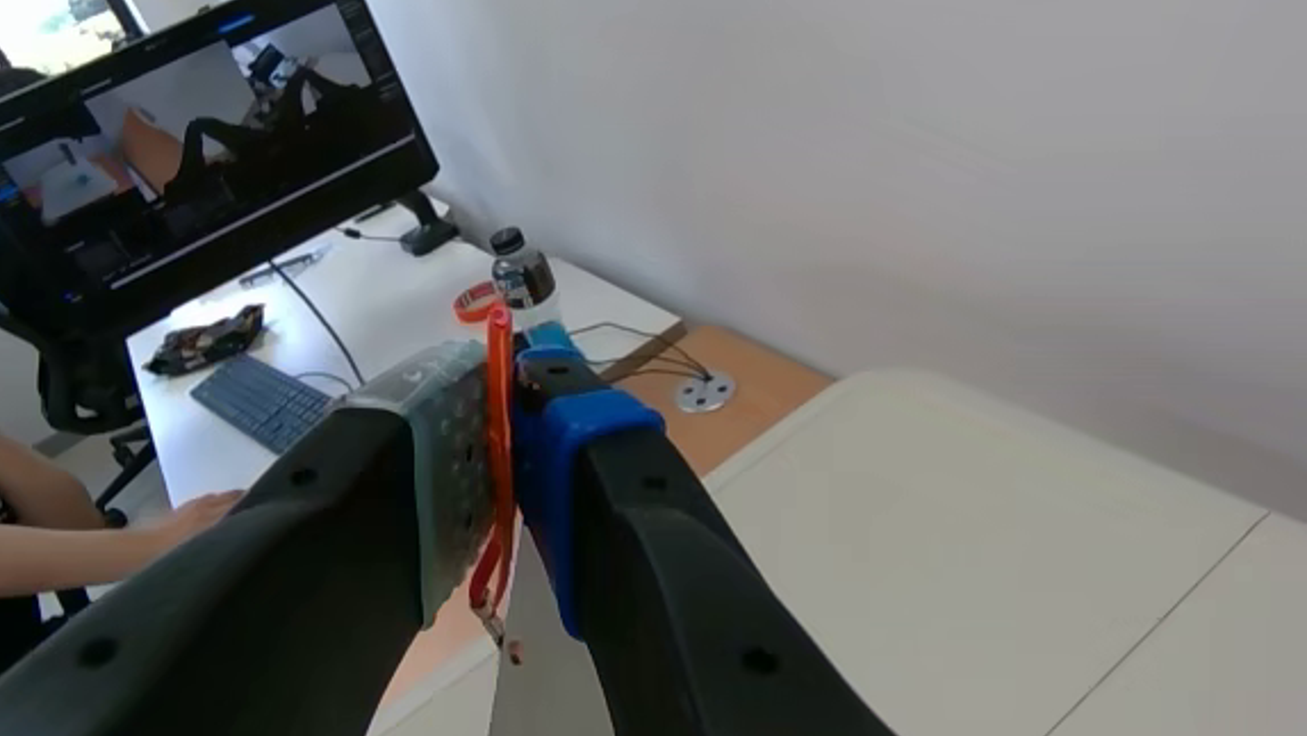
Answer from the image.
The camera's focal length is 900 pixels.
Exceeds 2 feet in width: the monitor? no
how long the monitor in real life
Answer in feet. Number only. 2.0
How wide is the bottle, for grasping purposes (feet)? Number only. 0.2
